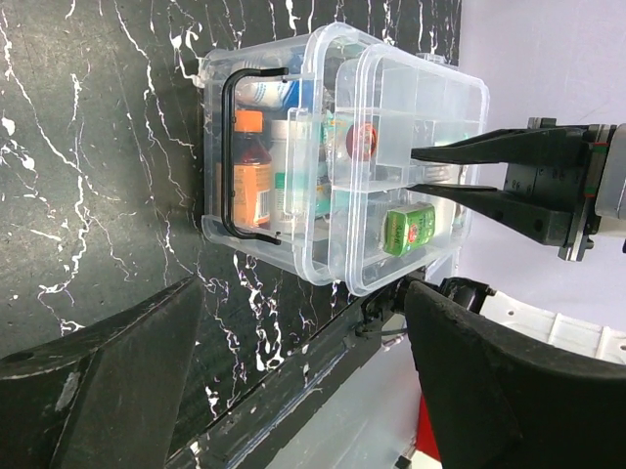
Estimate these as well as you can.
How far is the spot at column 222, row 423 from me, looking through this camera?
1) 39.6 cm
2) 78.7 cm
1
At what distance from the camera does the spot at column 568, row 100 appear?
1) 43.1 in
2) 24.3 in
2
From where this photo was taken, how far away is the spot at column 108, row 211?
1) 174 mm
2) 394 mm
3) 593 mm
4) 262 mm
4
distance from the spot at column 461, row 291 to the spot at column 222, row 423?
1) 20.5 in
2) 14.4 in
2
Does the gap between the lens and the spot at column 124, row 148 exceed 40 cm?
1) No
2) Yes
1
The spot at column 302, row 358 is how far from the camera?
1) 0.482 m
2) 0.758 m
1
